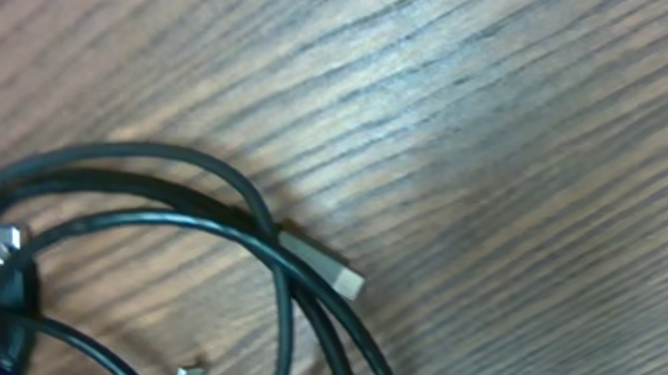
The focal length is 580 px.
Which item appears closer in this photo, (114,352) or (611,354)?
(611,354)

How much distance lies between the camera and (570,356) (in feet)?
0.52

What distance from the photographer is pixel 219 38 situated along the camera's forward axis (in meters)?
0.18

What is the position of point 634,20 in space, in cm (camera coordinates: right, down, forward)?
(8.1, -4.5, 15.1)

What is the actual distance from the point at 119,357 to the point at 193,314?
29mm

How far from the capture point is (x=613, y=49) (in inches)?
6.02

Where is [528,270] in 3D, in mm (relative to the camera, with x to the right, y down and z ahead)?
(56, 24, 161)

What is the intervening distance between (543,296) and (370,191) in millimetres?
59

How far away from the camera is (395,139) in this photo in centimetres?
16.7

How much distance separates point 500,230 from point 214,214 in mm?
83

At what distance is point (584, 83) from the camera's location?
0.15 m

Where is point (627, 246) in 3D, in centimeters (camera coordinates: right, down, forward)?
(8.3, 1.6, 15.5)

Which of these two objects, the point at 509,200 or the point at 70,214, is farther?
the point at 70,214

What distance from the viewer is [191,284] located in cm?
18.3

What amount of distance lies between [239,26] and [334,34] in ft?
0.09

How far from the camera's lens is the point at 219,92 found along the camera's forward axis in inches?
6.96

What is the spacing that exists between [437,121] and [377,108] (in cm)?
1.7

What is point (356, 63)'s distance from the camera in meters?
0.17

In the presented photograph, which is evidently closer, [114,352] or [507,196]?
[507,196]

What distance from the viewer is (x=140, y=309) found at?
187 millimetres
